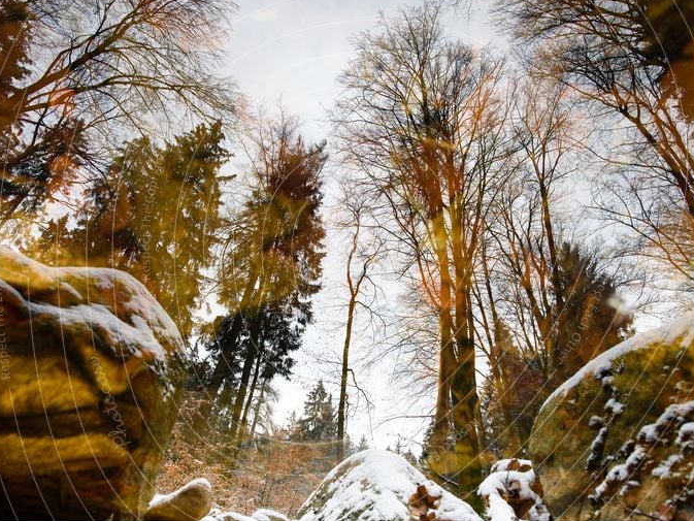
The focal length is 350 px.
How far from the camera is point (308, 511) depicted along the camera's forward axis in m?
4.38

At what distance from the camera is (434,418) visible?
651cm

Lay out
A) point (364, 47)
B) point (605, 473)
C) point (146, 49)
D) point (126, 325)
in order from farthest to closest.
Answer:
point (364, 47), point (146, 49), point (126, 325), point (605, 473)

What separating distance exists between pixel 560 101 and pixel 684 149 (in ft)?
6.72

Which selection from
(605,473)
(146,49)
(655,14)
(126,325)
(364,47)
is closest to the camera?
(605,473)

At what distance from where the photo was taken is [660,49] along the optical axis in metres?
4.70

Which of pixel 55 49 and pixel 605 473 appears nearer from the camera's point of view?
pixel 605 473

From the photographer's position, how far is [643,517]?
2757mm

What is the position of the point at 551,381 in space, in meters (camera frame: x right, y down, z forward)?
(4.41, 2.61, 7.25)

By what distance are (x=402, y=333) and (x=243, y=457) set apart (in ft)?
18.7

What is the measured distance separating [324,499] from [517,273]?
6223 mm

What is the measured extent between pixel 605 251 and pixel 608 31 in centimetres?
329

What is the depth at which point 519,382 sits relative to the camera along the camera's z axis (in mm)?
9079

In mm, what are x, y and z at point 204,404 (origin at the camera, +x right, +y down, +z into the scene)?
(-3516, 3591, 8570)

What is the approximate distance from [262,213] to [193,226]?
1799 mm

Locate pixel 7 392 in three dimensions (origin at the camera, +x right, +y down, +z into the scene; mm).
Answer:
(-2887, 1130, 3000)

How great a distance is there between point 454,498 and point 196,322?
526 cm

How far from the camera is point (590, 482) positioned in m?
3.24

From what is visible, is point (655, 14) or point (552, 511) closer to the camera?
point (552, 511)

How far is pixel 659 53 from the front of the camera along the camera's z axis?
4.72m

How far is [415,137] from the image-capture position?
7.78 metres

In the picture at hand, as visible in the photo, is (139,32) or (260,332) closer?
(139,32)

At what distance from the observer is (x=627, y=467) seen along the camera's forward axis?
9.82ft
